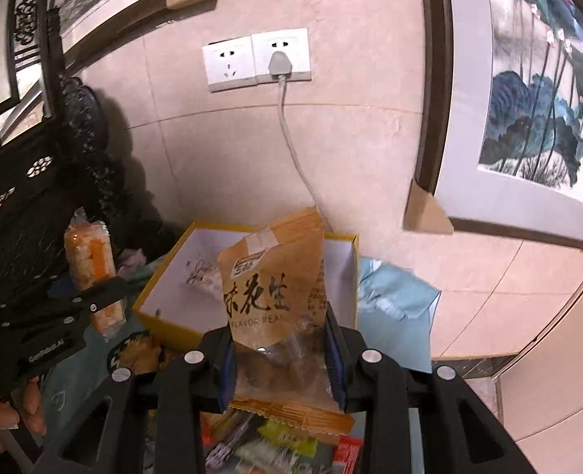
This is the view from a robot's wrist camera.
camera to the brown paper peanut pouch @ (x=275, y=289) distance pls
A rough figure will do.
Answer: Around 4 in.
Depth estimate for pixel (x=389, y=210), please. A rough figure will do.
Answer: Around 18 in.
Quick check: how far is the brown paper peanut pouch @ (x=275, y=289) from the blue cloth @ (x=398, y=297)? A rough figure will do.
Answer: Around 16 in.
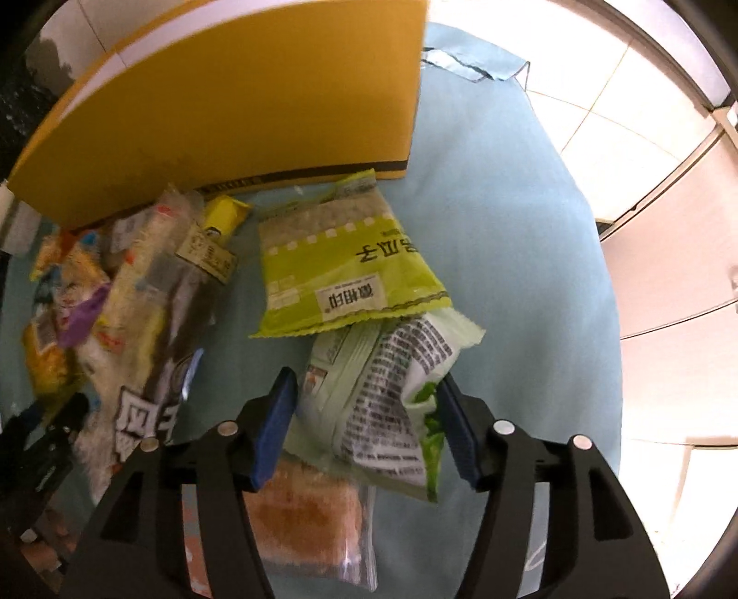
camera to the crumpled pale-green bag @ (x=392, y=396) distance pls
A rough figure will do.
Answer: Around 4 in.
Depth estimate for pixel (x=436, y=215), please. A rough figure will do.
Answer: Around 6 in.
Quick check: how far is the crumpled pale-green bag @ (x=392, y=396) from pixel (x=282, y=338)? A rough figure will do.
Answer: Around 3 in.
